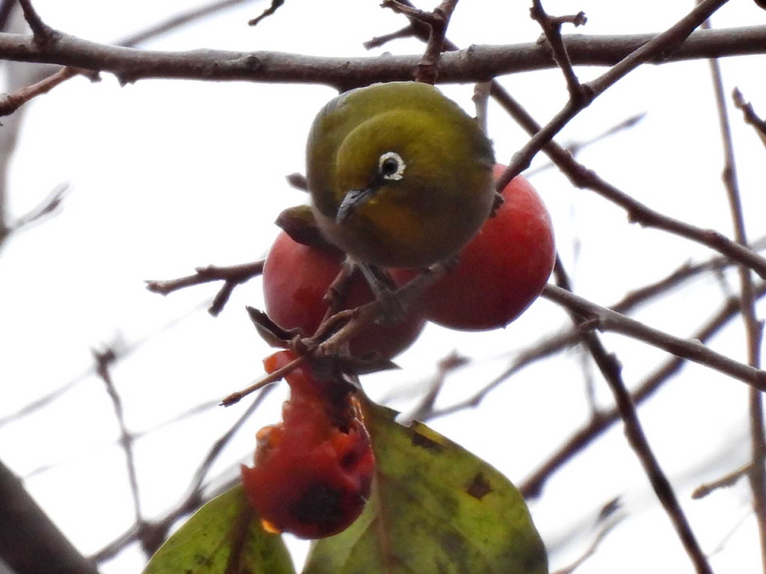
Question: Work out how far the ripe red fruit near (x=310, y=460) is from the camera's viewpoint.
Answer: 38.5 centimeters

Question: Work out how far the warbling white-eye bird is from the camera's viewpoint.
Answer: 42.0 centimeters

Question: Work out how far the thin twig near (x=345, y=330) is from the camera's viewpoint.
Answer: 36.2 centimeters

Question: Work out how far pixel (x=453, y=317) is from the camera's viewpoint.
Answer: 41.8 centimeters

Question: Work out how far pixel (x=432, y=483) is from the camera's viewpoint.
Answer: 42.8 centimeters

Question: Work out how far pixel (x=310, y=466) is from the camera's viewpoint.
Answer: 38.4 centimeters

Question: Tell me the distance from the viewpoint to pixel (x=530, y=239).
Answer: 42.3 centimeters

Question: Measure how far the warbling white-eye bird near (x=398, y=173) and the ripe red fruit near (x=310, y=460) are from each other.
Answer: 8.7 centimeters

